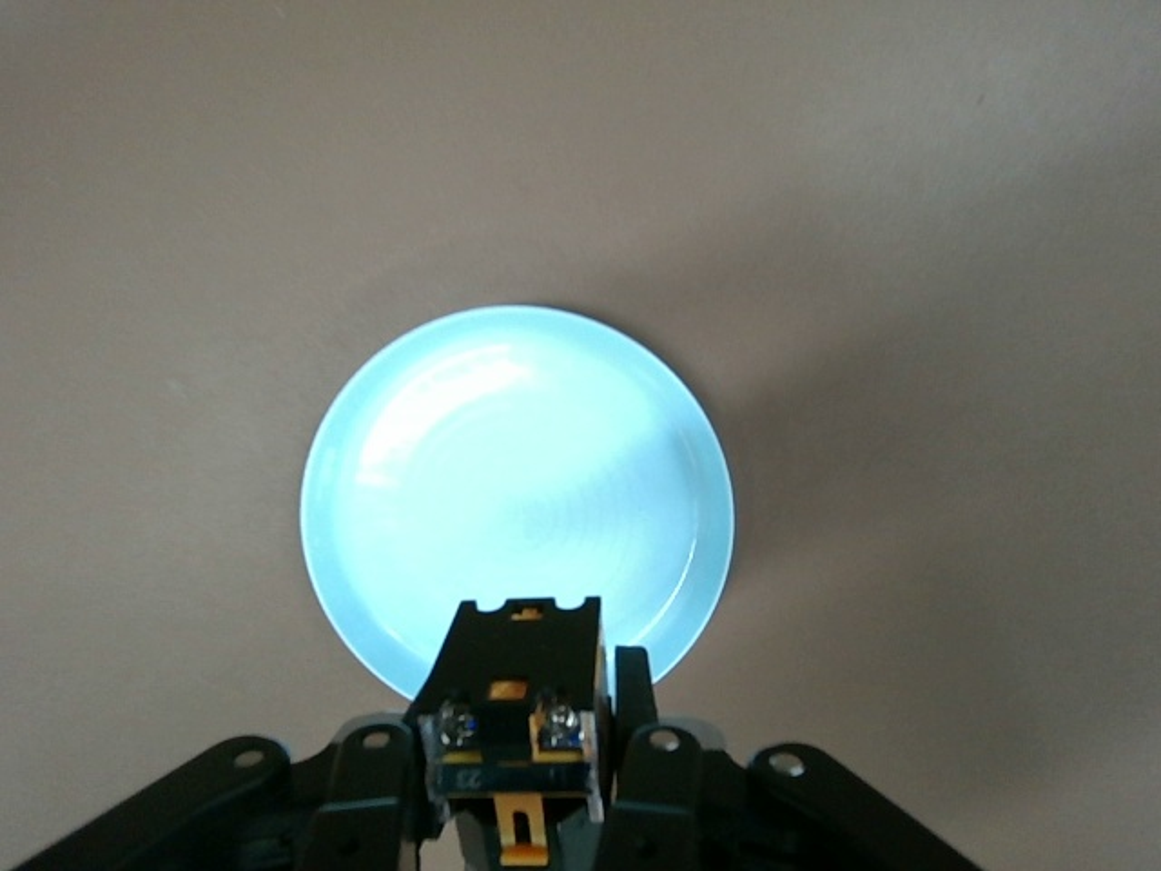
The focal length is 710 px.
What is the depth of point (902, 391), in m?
0.307
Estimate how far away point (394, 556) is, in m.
0.307
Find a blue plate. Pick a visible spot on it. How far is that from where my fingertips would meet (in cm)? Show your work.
Where the fingertips would meet: pixel (542, 709), depth ≈ 16.4 cm
Blue plate: pixel (514, 452), depth ≈ 30.3 cm
Forward = object depth − fingertip depth = 30.3 − 16.4 = 13.9 cm
Right of the fingertips ≈ -2.1 cm
Down from the fingertips ≈ -5.8 cm
Total distance = √(forward² + right² + down²) = √(13.9² + (-2.1)² + (-5.8)²) = 15.2 cm
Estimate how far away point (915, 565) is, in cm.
31.8
